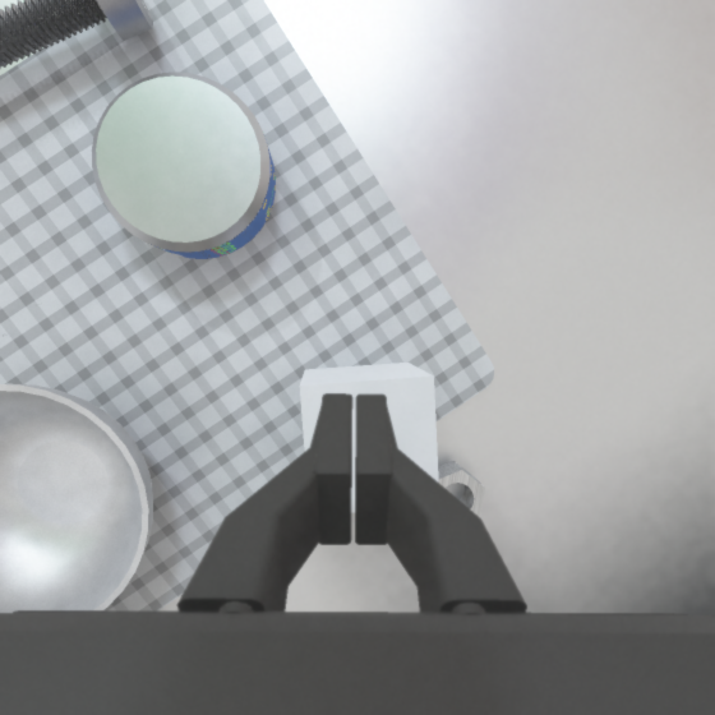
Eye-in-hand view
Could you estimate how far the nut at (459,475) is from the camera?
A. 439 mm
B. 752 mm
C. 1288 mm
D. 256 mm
D
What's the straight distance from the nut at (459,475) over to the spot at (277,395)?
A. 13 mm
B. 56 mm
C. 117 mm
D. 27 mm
C
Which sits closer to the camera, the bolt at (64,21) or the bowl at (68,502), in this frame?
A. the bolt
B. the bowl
A
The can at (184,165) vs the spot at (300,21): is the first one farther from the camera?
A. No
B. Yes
A
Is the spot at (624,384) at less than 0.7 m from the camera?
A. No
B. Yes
B
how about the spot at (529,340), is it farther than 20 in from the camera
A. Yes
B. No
B
